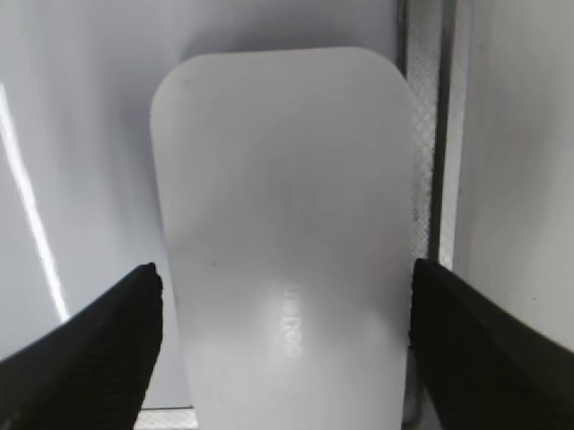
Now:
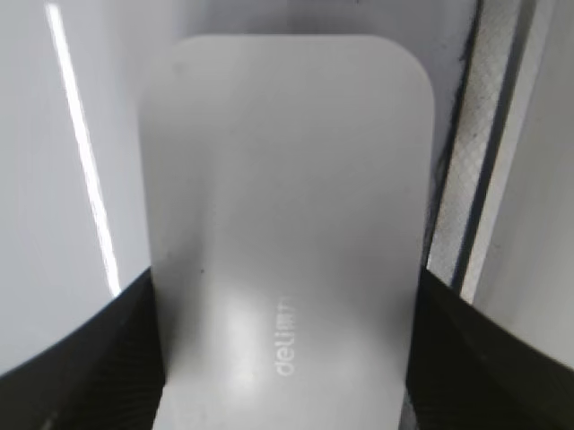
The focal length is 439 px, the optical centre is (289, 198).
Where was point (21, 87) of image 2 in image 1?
out of view
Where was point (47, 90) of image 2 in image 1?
out of view
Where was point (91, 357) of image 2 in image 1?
on the gripper
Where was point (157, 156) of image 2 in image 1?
moved
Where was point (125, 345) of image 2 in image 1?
on the gripper
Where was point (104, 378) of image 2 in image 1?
on the gripper
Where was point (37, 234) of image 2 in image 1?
out of view
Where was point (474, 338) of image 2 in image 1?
on the gripper
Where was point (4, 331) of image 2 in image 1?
out of view
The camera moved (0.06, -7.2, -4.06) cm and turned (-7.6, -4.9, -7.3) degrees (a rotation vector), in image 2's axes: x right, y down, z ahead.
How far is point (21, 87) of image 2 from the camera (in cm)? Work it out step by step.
Same point in image 1: out of view, so can't triangulate
Depth by eye ≈ 15.4 cm
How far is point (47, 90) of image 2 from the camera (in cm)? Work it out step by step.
Same point in image 1: out of view, so can't triangulate
Depth by eye ≈ 15.3 cm
